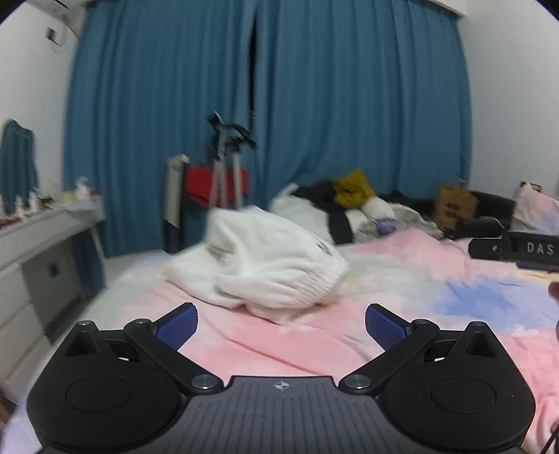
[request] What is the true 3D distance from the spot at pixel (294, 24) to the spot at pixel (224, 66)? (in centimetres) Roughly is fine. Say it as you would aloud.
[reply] Fifty-eight centimetres
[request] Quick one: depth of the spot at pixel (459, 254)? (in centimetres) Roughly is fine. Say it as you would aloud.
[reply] Sixty-seven centimetres
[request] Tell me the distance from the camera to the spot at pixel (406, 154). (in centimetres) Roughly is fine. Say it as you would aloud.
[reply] One hundred sixty-two centimetres
